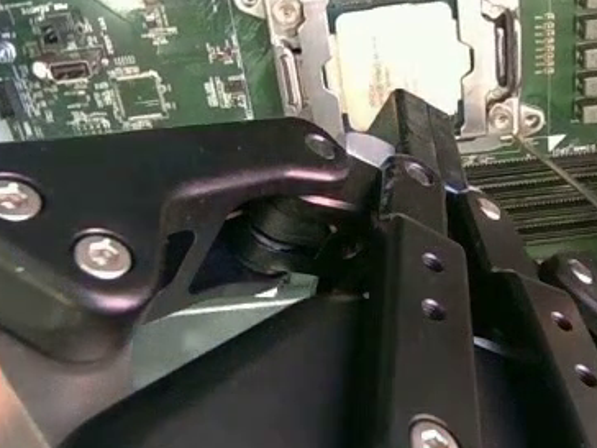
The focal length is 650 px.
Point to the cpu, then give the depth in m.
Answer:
(401, 46), 0.213 m

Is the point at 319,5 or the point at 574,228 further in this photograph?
the point at 574,228

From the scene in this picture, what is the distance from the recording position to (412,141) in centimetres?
14.0

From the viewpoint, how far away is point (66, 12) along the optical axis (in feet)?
0.74

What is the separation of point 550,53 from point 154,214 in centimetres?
18.3

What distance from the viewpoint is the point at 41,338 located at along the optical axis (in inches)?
2.78

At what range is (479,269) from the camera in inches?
4.22

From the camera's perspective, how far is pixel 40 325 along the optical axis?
2.75 inches

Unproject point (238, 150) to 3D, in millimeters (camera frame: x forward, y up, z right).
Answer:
(100, 11, -9)

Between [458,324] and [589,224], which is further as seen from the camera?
[589,224]

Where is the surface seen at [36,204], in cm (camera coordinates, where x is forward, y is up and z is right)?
(7.4, 0.2, -2.8)

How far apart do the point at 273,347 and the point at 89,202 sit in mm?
27

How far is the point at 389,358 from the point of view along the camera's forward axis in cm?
7.2

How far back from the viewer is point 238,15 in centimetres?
22.0

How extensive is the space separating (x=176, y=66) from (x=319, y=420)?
0.18 meters

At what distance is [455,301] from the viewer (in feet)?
0.28

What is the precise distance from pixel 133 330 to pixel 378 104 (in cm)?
16.6
